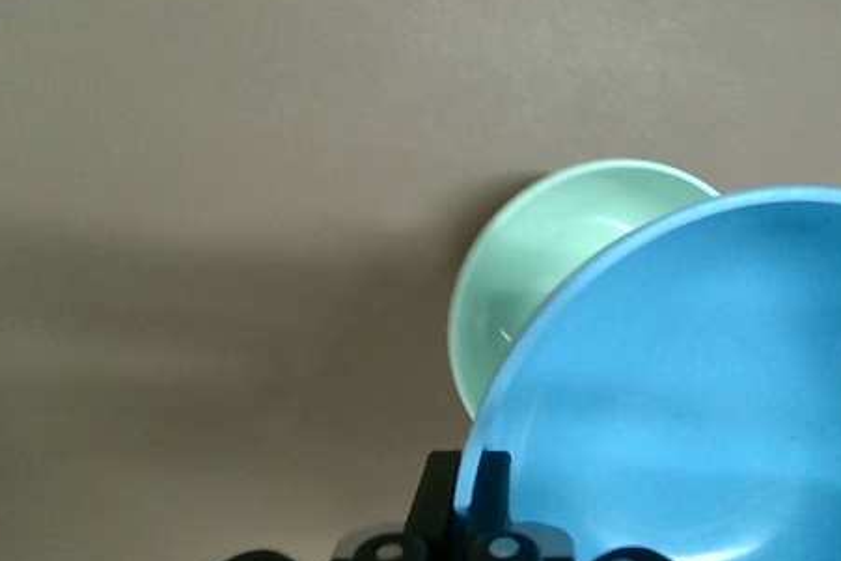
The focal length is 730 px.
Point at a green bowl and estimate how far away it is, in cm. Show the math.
Location: (588, 204)
Edges: (448, 345), (652, 162)
Size in pixels = √((652 - 448)² + (345 - 162)²) = 274 px
Physical size ≈ 11.1 cm
Distance from the camera = focal length × physical size / size in pixels = 730 × 11.1 / 274 = 29.6 cm
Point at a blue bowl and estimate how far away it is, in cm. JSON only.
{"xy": [791, 390], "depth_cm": 18.7}
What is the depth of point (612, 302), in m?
0.177
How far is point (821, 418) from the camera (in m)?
0.186
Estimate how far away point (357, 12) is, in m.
0.301
